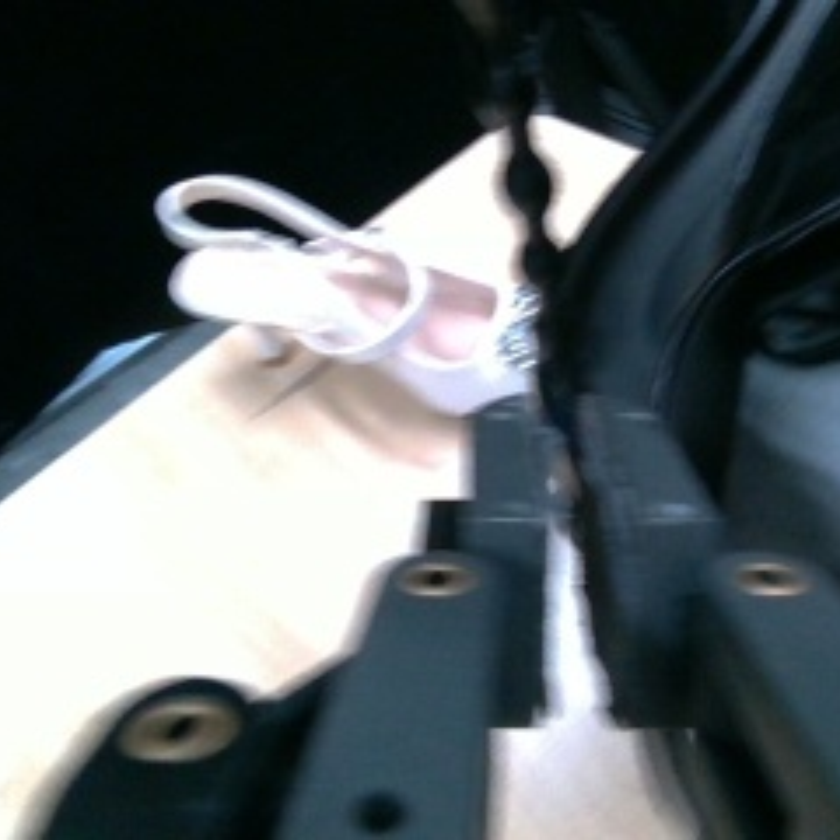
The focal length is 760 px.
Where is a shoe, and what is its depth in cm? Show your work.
Location: (334, 288)
Opposite edges: (319, 351), (368, 231)
Size in pixels = √((368 - 319)² + (351 - 231)²) = 130 px
Real size ≈ 6.6 cm
Distance from the camera = focal length × real size / size in pixels = 760 × 6.6 / 130 = 38.6 cm
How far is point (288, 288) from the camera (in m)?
0.368
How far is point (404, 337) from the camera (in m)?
0.342
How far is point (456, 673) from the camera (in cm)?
6.0
